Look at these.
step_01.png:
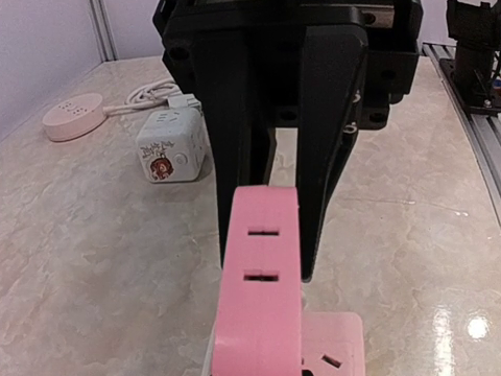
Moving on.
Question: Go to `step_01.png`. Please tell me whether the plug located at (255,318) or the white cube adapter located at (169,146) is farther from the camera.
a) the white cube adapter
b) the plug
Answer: a

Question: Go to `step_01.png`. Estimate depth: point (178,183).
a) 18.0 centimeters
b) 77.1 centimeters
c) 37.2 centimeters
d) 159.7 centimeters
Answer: c

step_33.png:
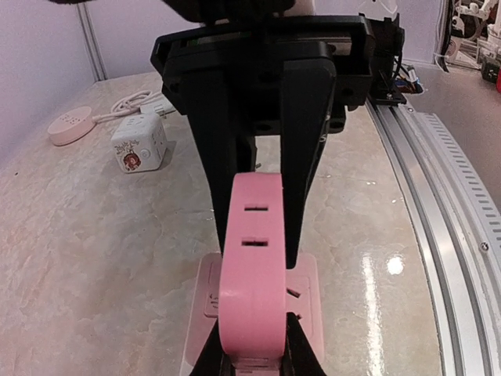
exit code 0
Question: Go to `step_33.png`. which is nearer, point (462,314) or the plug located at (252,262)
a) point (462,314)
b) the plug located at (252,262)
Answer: b

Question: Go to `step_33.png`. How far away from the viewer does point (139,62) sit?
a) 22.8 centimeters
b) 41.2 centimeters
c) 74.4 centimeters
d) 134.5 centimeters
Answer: c

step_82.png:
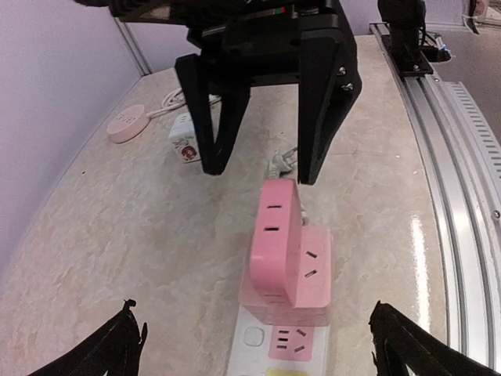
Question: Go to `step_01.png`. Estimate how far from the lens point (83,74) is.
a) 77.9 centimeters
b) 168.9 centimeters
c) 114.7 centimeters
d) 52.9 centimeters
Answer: a

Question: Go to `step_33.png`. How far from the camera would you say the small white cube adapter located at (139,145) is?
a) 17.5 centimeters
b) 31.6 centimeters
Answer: b

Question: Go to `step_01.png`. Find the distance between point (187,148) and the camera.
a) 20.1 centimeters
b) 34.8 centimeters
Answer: b

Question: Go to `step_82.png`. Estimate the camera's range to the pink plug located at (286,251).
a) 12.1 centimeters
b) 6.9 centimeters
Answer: a

